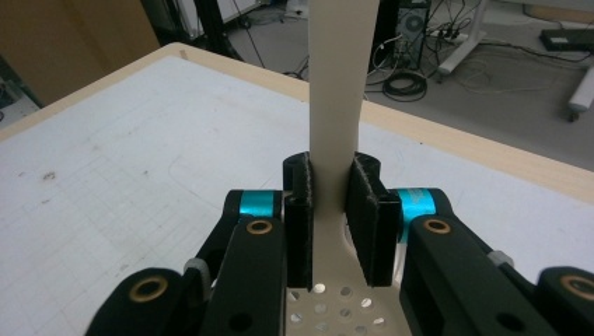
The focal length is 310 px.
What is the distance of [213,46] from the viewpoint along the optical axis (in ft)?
4.84

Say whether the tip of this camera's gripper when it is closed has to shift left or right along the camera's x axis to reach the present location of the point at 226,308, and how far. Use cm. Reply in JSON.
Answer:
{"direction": "left", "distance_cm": 2.0}

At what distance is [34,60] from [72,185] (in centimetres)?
169.6

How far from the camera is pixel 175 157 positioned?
0.44 meters

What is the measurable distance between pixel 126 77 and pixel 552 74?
186.9 centimetres

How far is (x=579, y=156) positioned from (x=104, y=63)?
2.39 meters

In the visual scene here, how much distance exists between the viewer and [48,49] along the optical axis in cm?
161.1

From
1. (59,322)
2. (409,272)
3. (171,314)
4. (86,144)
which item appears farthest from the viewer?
(86,144)

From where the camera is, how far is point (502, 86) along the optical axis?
1.50m

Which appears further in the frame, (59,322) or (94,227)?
(94,227)

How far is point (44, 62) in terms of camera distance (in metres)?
1.63

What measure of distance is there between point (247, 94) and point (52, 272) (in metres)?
0.37

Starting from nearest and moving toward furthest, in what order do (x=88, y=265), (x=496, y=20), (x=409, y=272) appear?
(x=409, y=272), (x=88, y=265), (x=496, y=20)

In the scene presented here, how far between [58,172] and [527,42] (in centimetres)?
224.6

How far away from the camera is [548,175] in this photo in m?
0.36

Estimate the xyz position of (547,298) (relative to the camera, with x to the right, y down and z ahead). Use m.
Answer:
(0.044, 0.023, 0.053)

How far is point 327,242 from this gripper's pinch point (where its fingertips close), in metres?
0.02

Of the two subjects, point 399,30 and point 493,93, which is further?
point 399,30

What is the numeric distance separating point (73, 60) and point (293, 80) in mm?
1731

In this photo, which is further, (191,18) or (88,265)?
(191,18)

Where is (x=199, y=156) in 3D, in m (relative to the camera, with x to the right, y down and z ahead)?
(-0.140, -0.016, 0.438)

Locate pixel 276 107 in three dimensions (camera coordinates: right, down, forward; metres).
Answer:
(-0.033, -0.099, 0.498)

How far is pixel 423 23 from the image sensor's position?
150.0 cm

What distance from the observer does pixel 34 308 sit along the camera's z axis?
1.011 ft

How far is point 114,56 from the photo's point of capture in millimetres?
1822

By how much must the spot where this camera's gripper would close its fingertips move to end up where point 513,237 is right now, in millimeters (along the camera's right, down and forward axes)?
(204, 62, 184)

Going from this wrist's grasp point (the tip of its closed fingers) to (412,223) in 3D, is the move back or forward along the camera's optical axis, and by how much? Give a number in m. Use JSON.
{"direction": "back", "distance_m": 0.043}
